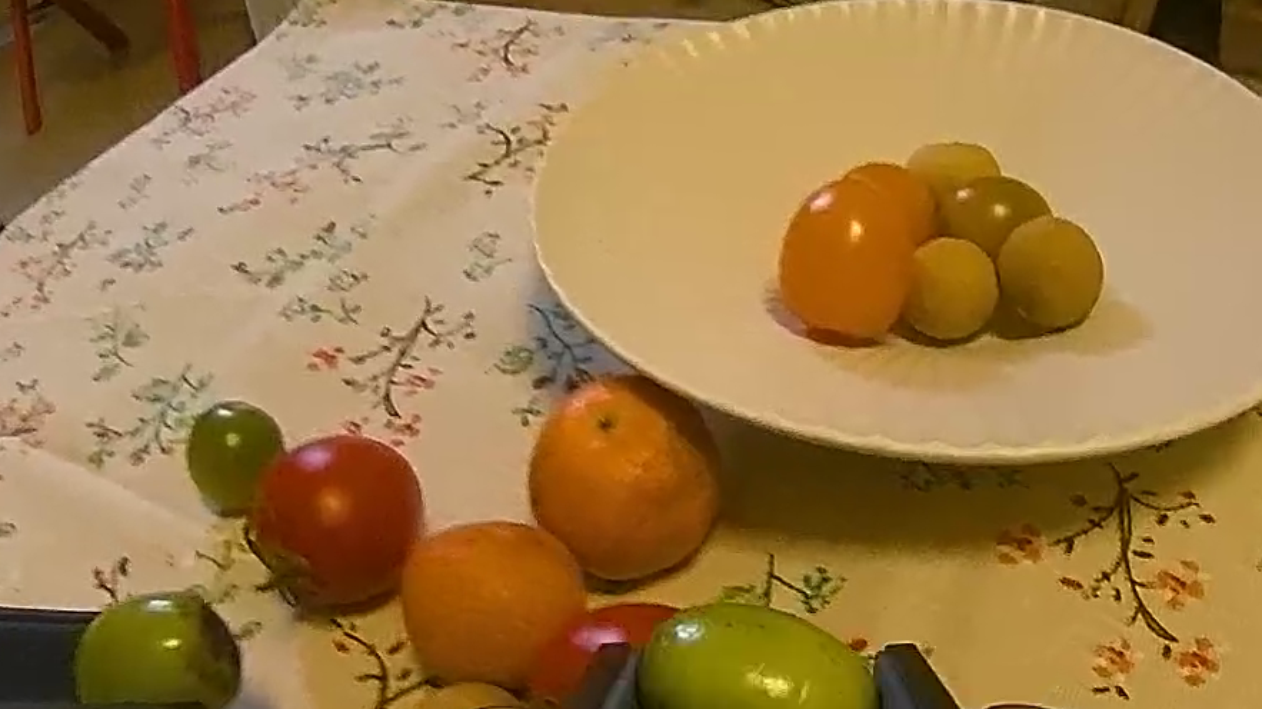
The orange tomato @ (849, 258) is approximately 0.03 metres in width.
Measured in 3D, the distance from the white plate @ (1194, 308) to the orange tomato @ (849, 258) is 0.09 metres.
